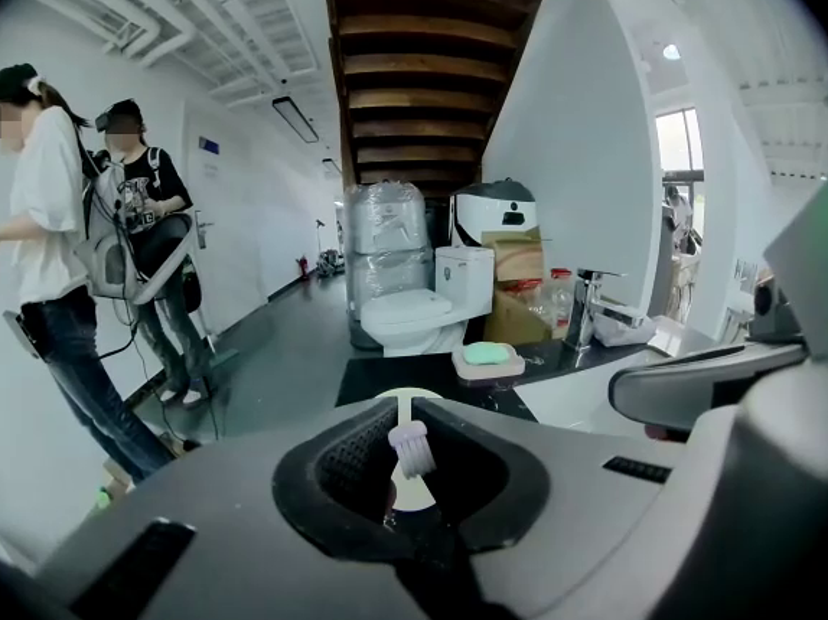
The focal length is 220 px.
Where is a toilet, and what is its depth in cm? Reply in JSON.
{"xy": [413, 322], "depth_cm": 98.6}
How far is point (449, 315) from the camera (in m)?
1.03
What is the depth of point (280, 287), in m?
3.01
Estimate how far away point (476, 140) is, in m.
1.76
